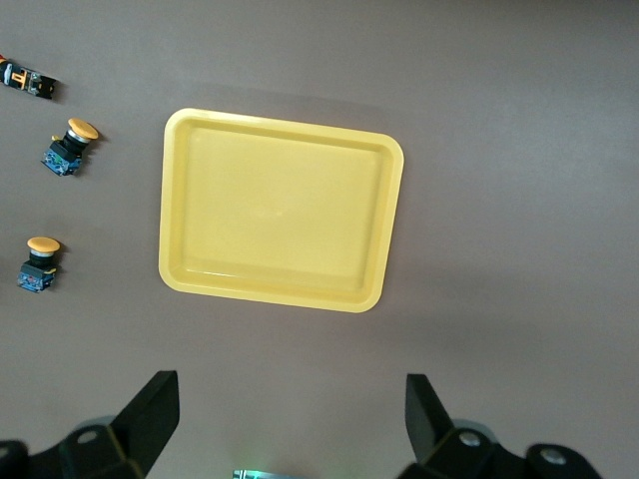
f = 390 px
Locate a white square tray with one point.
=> The camera can't see the white square tray from here.
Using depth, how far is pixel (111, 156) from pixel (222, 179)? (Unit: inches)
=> Around 6.5 in, point to point.
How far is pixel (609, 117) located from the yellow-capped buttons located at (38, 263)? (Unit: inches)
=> Looks like 33.8 in.
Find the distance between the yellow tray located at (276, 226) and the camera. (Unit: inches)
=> It's roughly 23.1 in from the lens.
